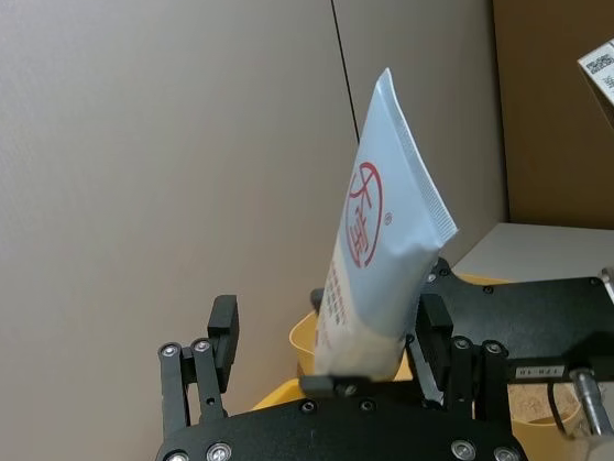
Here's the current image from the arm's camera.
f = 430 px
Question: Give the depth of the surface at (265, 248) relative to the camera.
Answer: 19.2 inches

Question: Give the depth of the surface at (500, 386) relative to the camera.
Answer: 5.2 inches

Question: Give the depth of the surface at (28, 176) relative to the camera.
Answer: 12.6 inches

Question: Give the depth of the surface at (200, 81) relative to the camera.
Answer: 16.2 inches

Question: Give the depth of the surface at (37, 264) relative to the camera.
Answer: 13.0 inches

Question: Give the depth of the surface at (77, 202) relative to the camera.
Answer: 13.6 inches

